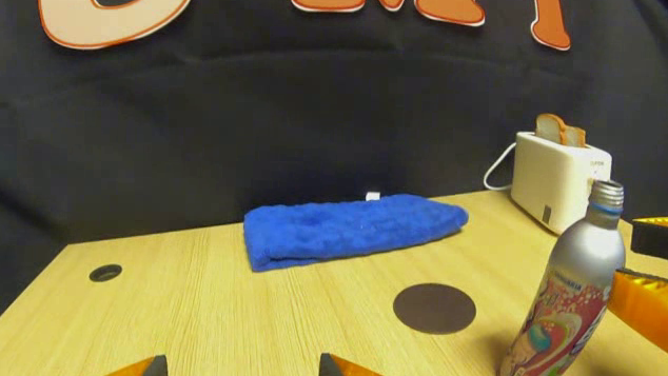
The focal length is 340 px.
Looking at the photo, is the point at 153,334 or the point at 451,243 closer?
the point at 153,334

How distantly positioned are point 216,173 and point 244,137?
0.084 metres

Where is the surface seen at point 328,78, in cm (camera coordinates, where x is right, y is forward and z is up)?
(0.0, 52.0, 19.9)

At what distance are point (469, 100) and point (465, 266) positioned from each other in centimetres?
35.2

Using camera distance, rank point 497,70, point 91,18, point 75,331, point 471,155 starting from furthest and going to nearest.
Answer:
point 471,155 > point 497,70 > point 91,18 > point 75,331

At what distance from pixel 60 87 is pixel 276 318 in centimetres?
51.7

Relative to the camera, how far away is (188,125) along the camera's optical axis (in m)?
0.491

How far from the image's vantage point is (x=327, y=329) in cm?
31.8

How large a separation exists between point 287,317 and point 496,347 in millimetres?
229

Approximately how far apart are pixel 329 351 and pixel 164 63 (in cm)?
49.4

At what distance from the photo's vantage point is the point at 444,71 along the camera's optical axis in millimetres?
554

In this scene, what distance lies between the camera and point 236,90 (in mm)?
493

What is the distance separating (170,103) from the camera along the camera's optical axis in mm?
468

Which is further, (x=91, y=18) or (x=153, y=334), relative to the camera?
(x=91, y=18)

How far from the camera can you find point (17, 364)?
0.632 feet

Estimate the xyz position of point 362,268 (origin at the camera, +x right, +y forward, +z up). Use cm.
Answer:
(4.2, 44.1, -11.9)

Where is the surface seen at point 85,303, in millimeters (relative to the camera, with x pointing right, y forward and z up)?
(-326, 336, -174)

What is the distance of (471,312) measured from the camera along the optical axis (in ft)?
1.081

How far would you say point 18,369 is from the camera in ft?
0.613

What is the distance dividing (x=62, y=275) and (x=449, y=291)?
58.4 centimetres

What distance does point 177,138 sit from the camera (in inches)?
19.42

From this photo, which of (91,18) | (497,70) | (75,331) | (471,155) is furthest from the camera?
(471,155)

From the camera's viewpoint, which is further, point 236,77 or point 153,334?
point 236,77
